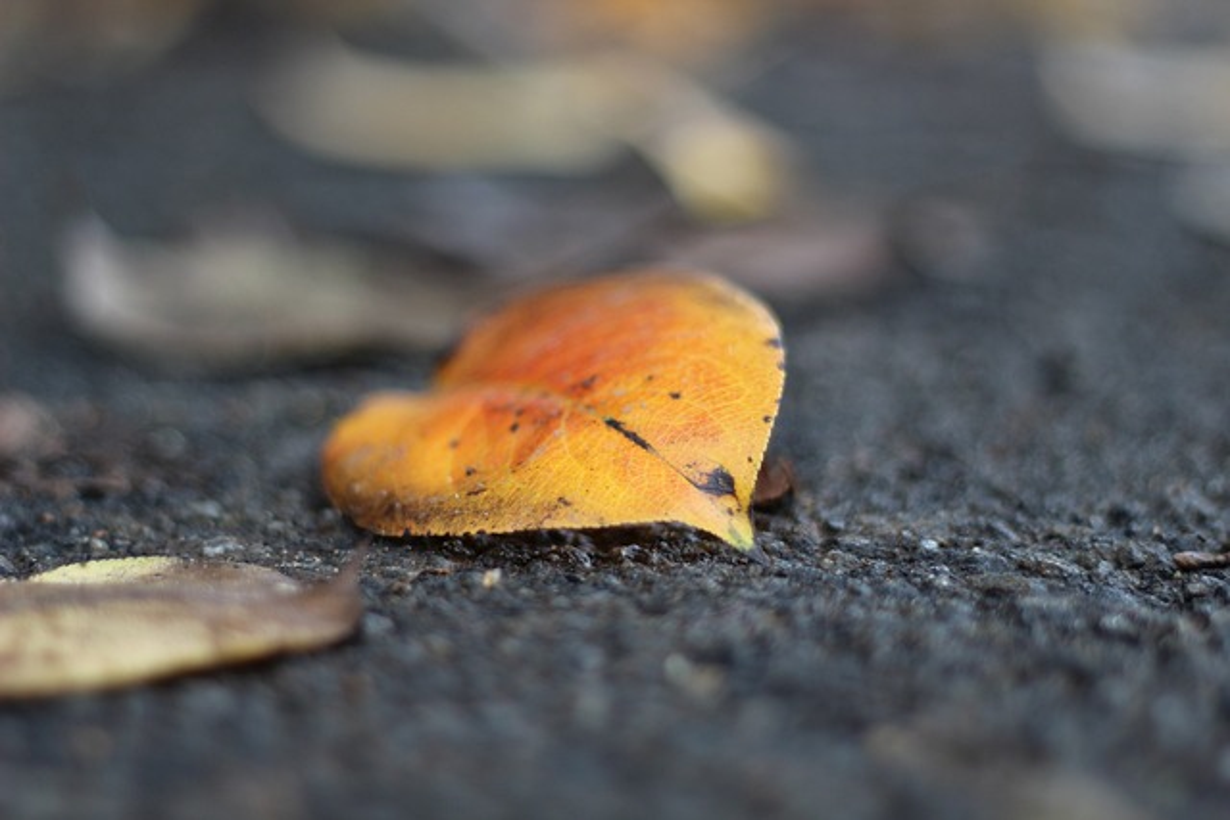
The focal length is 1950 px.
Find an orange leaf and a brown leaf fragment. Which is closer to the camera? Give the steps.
Orange leaf: at (577, 417), depth ≈ 20.8 cm
Brown leaf fragment: at (248, 296), depth ≈ 29.5 cm
Compare the depths: 20.8 < 29.5
Closer: orange leaf
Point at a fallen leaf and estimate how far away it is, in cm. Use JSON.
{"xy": [533, 123], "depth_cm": 40.7}
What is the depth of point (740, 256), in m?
0.307
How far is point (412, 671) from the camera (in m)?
0.187
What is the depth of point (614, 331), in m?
0.219
